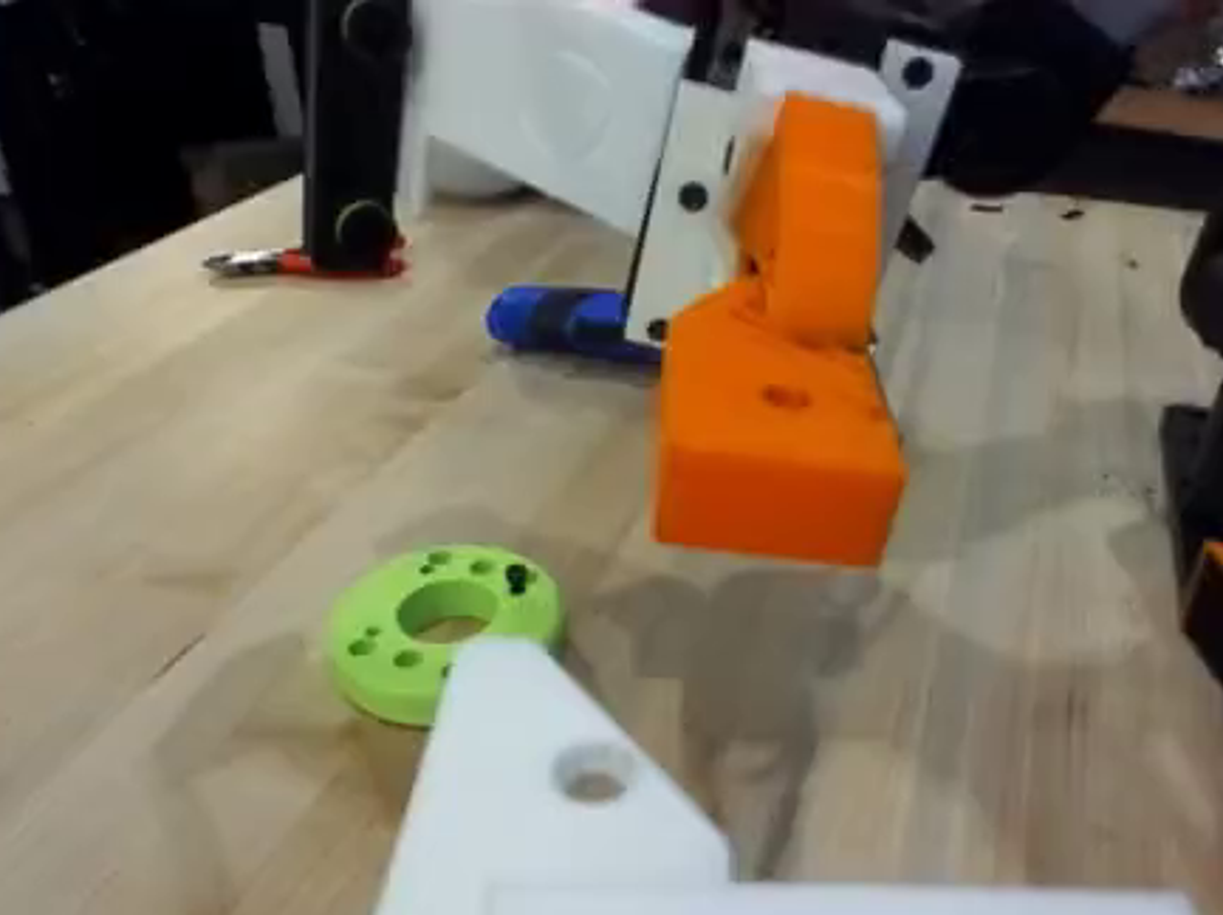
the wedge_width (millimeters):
37
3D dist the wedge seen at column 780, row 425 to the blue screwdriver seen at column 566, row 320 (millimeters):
460
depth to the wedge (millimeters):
161
